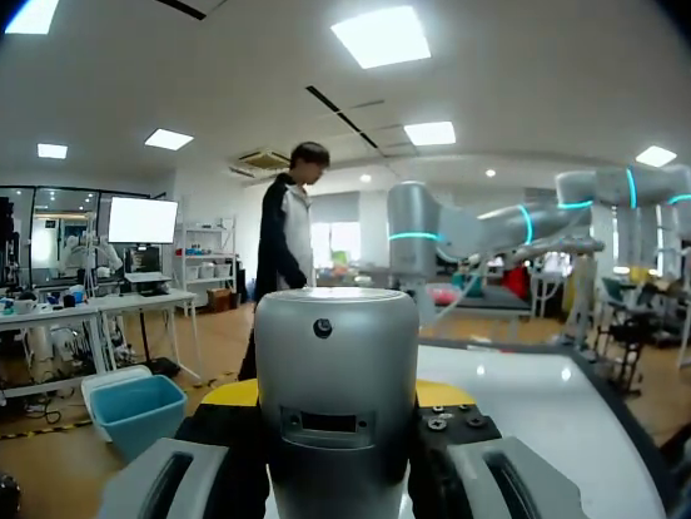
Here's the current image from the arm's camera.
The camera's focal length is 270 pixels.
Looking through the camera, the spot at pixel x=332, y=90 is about 2.2 m away.
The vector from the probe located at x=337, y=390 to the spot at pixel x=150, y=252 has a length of 2.3 m.
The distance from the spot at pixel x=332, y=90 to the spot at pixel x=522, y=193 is 3.8 m.
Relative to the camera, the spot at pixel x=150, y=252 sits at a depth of 1.8 m.
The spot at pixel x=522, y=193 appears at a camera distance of 4.0 m.
